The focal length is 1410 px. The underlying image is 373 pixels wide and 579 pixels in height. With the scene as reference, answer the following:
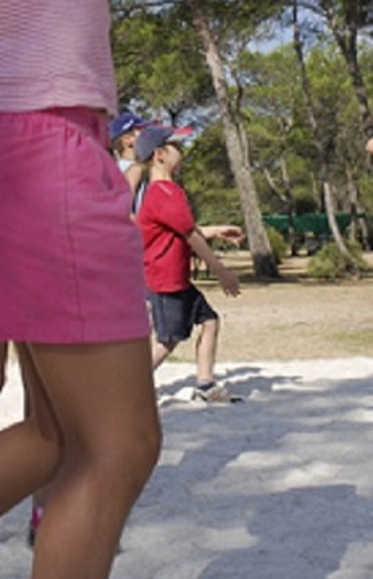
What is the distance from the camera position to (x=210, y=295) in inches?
909

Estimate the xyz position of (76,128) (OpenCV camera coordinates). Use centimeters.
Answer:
(-17, -24, 212)

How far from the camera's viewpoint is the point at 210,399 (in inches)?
269

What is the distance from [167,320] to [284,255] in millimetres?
38254

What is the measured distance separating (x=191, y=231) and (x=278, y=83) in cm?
4507

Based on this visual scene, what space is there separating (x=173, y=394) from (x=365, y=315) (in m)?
9.06

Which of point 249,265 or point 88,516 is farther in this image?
point 249,265

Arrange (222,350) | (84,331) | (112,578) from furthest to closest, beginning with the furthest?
(222,350)
(112,578)
(84,331)

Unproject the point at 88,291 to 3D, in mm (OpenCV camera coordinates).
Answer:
(-145, 2, 2061)

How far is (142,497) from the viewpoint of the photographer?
14.5ft

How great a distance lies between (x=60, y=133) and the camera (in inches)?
82.6

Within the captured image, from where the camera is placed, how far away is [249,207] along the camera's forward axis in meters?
29.8

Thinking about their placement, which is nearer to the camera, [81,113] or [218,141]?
[81,113]

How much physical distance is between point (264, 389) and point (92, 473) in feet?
17.6

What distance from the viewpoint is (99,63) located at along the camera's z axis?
2163 mm

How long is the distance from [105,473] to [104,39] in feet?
2.20

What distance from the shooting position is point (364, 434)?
5358mm

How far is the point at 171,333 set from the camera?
272 inches

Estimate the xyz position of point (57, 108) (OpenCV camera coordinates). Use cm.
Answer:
(-20, -27, 212)

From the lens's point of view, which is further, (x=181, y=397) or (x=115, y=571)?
(x=181, y=397)

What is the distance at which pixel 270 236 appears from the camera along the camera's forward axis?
39.6m

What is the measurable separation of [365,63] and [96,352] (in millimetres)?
36901

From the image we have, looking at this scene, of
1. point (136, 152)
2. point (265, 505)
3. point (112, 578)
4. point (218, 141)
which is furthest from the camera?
point (218, 141)
